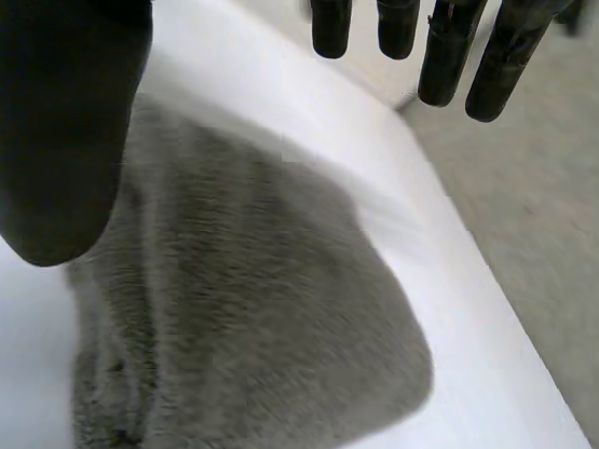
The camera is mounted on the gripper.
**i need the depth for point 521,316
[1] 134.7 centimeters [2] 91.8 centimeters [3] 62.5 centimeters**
[3]

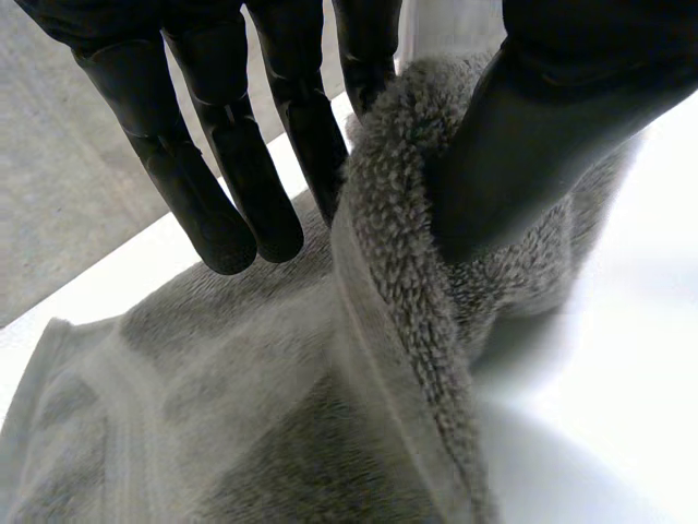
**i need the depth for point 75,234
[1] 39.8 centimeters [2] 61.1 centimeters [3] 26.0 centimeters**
[2]

